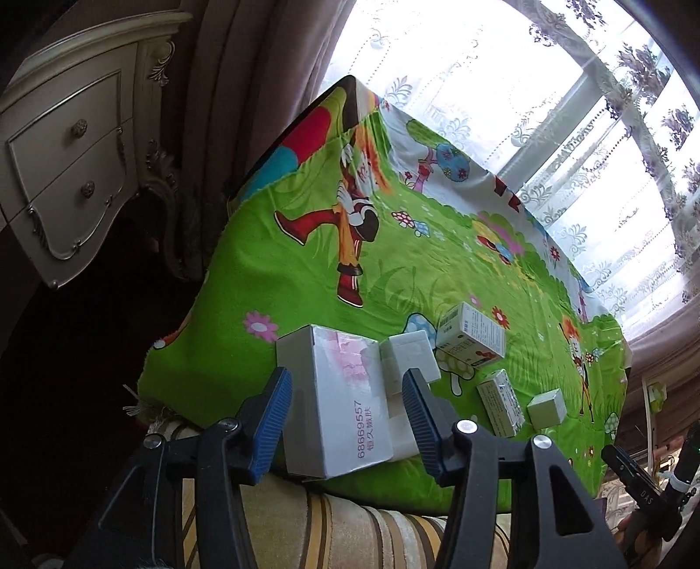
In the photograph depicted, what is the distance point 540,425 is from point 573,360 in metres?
0.279

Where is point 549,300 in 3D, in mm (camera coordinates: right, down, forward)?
(467, -6, 487)

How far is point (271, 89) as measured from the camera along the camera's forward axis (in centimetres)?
34.4

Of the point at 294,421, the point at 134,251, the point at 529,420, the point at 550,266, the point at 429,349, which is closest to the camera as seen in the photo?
the point at 294,421

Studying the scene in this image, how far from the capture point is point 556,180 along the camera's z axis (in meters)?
0.500

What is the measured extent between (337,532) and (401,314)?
0.675 feet

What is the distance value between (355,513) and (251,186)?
24.6 centimetres

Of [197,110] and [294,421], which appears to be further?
[197,110]

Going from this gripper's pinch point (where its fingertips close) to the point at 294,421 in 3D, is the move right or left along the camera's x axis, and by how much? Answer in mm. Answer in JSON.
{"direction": "left", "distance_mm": 28}

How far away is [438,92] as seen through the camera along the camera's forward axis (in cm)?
45.9

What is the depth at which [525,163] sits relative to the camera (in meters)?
0.529

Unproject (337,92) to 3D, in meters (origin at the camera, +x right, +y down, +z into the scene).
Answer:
(-0.008, -0.226, 0.225)

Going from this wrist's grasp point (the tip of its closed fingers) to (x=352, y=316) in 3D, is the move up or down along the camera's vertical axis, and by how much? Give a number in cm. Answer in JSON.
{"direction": "up", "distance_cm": 2.3}

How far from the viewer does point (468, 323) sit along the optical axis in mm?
243

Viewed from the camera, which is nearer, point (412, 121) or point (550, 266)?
point (412, 121)

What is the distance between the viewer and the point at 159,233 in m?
0.573

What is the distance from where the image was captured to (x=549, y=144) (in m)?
0.455

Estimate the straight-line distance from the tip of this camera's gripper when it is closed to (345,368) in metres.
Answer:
0.031

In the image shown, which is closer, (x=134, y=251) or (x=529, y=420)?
(x=529, y=420)

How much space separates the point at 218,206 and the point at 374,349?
1.800ft

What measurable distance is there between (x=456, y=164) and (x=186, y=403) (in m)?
0.613

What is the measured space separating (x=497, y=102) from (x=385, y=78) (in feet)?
0.903

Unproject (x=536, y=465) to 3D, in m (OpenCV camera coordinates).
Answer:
(0.053, 0.045, 0.051)

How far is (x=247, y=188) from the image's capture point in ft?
0.618

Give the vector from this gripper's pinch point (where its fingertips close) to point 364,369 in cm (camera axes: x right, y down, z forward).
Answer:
(1.3, 0.9, 4.4)

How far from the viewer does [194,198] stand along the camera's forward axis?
1.702ft

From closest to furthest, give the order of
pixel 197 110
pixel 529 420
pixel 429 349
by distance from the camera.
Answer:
pixel 429 349 → pixel 529 420 → pixel 197 110
